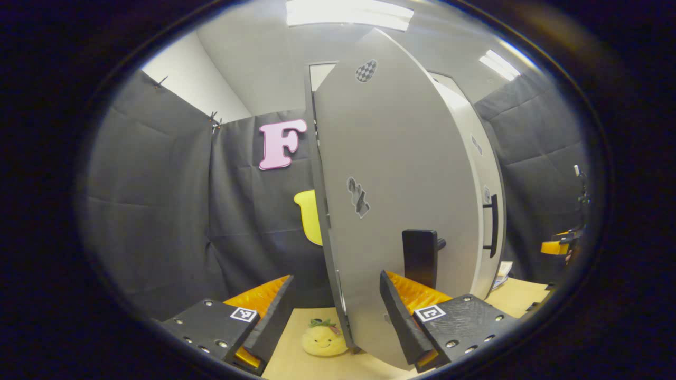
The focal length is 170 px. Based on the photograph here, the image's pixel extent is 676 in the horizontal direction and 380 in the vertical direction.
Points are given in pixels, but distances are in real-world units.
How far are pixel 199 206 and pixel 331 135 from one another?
0.882m

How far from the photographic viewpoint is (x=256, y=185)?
2.908 ft

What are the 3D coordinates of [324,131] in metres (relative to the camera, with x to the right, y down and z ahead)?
(-0.028, -0.147, 0.339)

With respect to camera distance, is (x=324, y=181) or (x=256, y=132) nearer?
(x=324, y=181)

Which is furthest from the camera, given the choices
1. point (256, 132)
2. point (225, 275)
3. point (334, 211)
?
point (256, 132)

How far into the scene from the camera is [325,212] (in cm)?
33.2

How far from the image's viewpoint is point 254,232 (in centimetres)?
81.3

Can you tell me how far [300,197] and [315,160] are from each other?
22.15 inches

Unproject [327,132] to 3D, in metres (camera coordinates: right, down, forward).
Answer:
(-0.021, -0.138, 0.330)

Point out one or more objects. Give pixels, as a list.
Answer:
- little yellow plush toy [323,338]
- small sticker [358,196]

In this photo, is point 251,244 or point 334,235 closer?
point 334,235

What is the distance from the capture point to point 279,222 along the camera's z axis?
854mm

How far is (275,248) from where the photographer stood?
816 mm

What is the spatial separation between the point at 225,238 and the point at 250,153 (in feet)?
1.962

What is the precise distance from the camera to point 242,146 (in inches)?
36.36

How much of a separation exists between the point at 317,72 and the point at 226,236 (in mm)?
959

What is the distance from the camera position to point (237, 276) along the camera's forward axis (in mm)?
705

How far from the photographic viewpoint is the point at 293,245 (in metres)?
0.835
